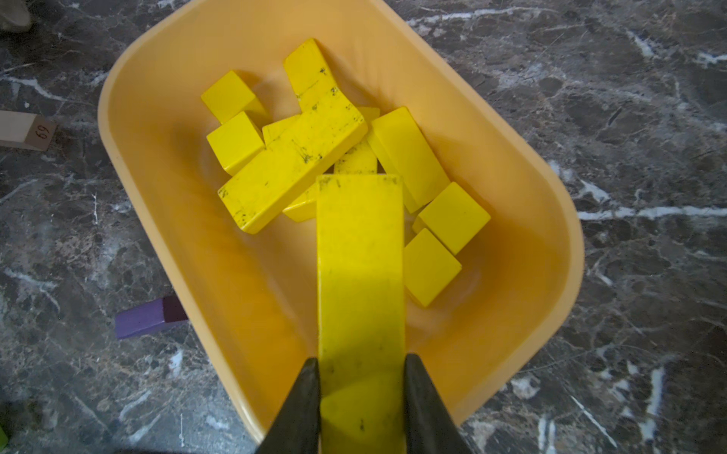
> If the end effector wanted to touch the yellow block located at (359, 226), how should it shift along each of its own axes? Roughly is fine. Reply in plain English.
Relative to the jaws and in their own frame, the yellow block located at (359, 226) is 0 cm left, 5 cm up and 1 cm forward.
